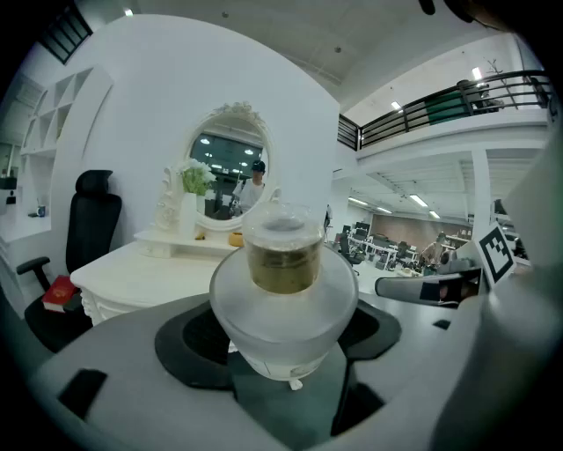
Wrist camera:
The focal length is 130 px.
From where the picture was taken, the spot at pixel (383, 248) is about 405.1 cm away.
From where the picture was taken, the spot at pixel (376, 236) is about 460.1 cm away.
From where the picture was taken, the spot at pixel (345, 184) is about 393.3 cm away.
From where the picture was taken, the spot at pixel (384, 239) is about 444.7 cm away.
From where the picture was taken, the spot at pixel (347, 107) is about 239.1 cm away.
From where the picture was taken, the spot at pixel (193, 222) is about 52.3 cm away.
